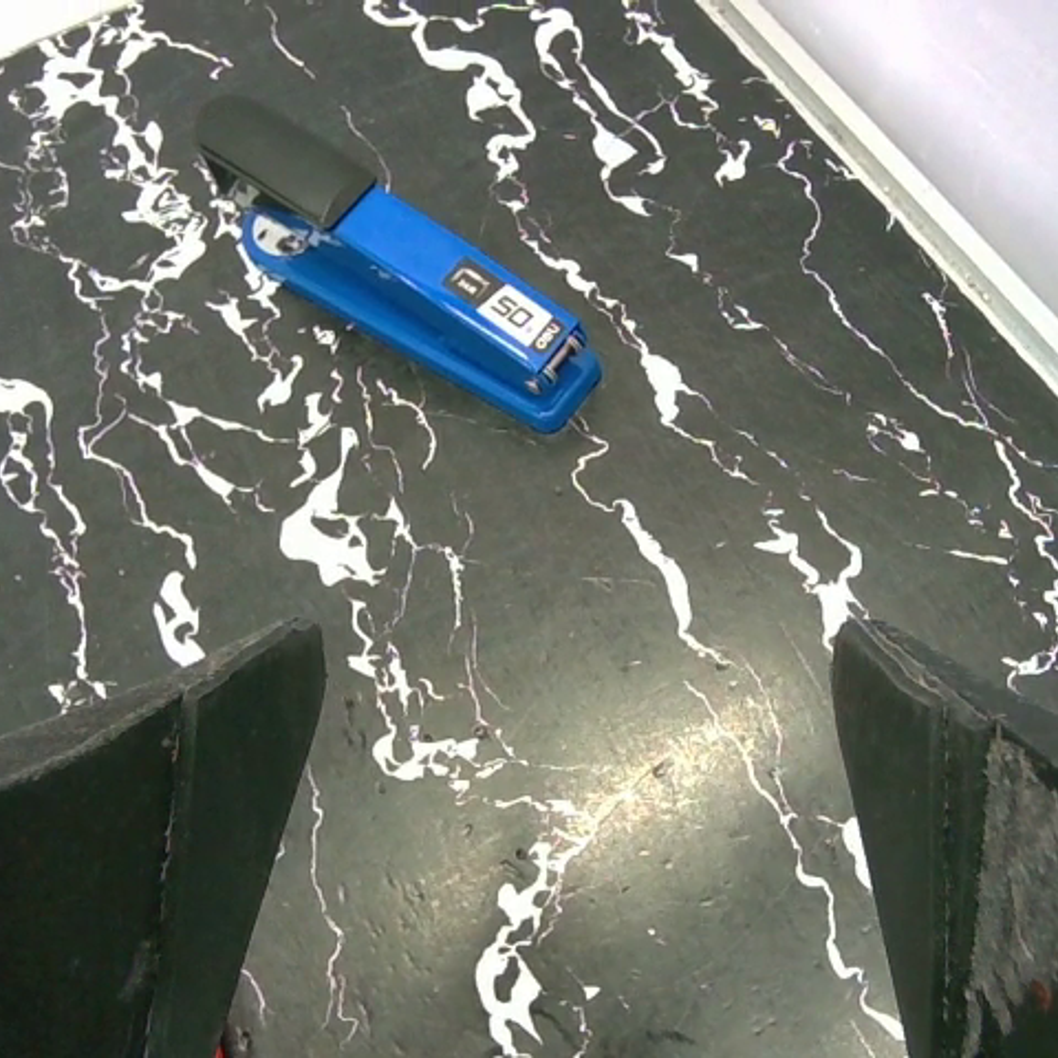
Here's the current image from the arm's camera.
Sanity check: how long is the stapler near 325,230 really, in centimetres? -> 14.8 cm.
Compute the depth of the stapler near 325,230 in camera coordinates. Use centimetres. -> 27.3 cm.
